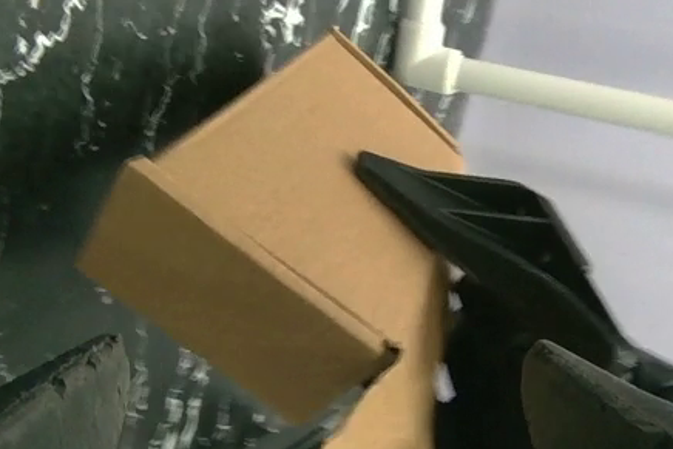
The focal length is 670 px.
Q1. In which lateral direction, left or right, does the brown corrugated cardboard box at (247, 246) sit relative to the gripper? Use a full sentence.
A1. The side of the gripper that the brown corrugated cardboard box at (247, 246) is on is the left.

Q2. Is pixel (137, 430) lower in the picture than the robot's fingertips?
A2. Yes.

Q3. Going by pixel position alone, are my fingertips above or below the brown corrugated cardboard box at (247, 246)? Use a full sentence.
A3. In the image, the fingertips are below the brown corrugated cardboard box at (247, 246).

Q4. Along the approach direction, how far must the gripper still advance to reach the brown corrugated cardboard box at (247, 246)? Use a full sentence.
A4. The fingertips would draw level with the brown corrugated cardboard box at (247, 246) after a forward move of 4.4 cm.

